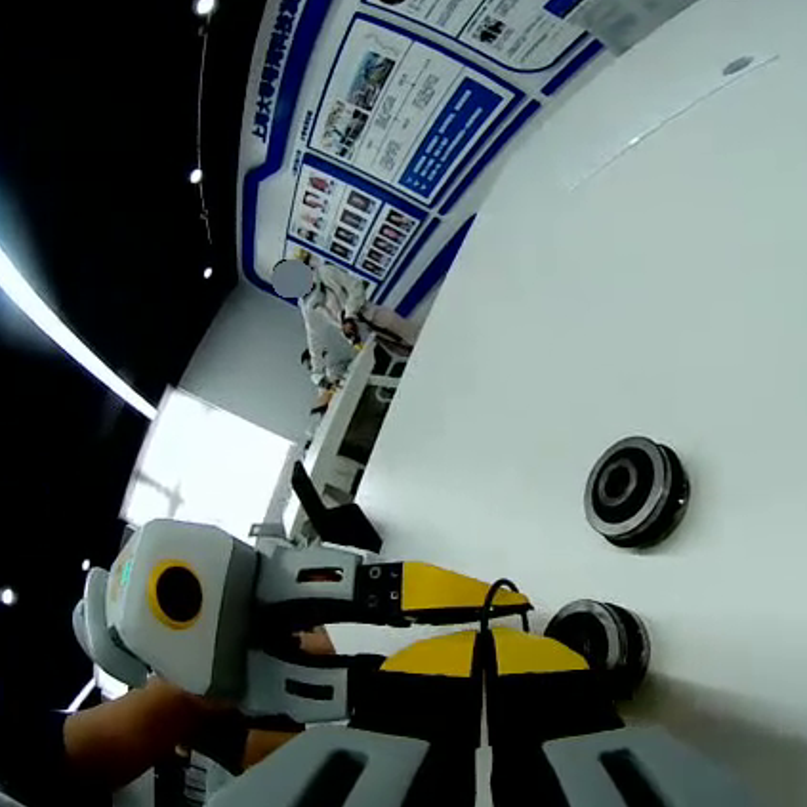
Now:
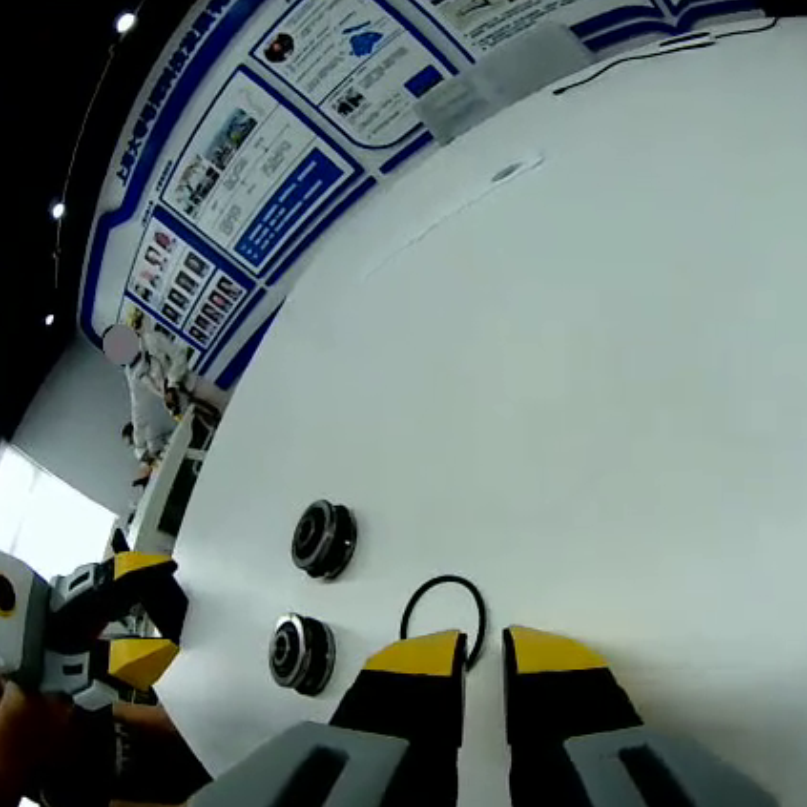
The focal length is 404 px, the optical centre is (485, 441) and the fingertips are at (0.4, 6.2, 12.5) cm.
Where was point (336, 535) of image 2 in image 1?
[671, 491]
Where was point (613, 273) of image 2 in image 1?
out of view
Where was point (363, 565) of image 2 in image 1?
[698, 531]
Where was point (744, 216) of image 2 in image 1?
out of view
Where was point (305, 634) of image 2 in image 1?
[619, 635]
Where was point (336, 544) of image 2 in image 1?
[669, 504]
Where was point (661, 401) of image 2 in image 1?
out of view
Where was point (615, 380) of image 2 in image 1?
out of view
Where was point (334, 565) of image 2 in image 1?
[660, 532]
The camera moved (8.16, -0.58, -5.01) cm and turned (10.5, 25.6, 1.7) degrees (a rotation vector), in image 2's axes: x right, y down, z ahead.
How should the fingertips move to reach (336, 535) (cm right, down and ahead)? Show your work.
In image 1: (671, 491)
Lens distortion: too large to triangulate
Estimated depth ≈ 19.6 cm
Right of the camera ≈ -7.7 cm
Down from the camera ≈ 4.9 cm
From the fingertips = (right, down, depth) − fingertips = (-7.7, 4.9, 19.6) − (0.4, 6.2, 12.5) = (-8.1, -1.3, 7.1) cm
Between the fingers? no
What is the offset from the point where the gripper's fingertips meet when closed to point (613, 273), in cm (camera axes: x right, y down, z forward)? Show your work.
In image 1: out of view, so can't triangulate
Estimated depth ≈ 18.5 cm
Right of the camera ≈ 6.5 cm
Down from the camera ≈ -8.5 cm
From the fingertips = (right, down, depth) − fingertips = (6.5, -8.5, 18.5) − (0.4, 6.2, 12.5) = (6.1, -14.7, 6.0) cm
Between the fingers? no
